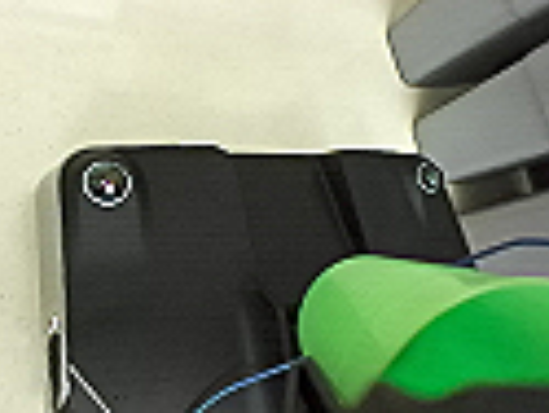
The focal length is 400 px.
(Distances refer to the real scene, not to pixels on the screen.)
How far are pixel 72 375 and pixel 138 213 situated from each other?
0.19 m

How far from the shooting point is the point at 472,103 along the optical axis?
3.317ft

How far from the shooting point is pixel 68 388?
386 mm

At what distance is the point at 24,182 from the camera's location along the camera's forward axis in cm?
67.2

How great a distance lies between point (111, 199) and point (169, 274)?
111 mm

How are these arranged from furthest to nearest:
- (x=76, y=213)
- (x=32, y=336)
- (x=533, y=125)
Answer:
1. (x=533, y=125)
2. (x=32, y=336)
3. (x=76, y=213)

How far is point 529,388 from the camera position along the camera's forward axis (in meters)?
0.12

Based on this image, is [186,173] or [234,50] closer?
[186,173]

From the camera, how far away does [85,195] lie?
45.1 cm

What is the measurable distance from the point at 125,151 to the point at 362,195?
0.37m

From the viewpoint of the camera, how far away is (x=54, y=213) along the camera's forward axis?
445 millimetres

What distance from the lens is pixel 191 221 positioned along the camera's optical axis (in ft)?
1.62

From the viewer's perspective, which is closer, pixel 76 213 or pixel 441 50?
pixel 76 213

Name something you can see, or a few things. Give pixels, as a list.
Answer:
- green bowl (454, 331)

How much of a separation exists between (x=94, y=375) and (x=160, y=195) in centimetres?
21.4

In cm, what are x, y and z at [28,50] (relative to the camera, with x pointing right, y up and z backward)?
(-47.3, 30.0, -73.5)

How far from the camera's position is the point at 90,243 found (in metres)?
0.44

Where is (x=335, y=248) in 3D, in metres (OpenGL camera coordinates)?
(0.094, -0.065, -0.622)
